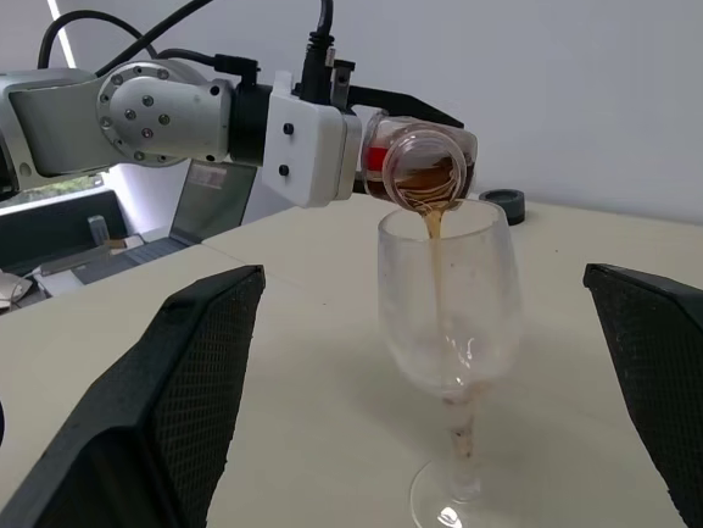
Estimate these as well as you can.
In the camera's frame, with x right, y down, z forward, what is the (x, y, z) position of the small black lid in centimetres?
(18.7, -5.1, 66.5)
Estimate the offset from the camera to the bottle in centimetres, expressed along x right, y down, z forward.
(2.5, -3.7, 23.9)
